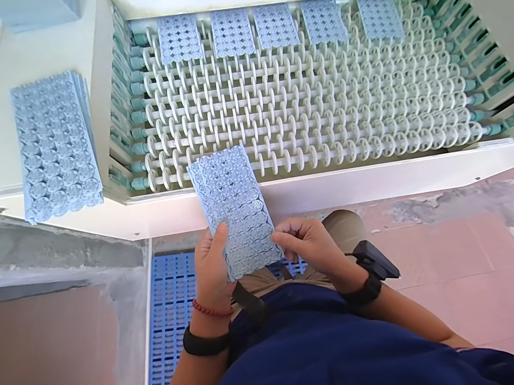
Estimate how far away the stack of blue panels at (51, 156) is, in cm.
29.4
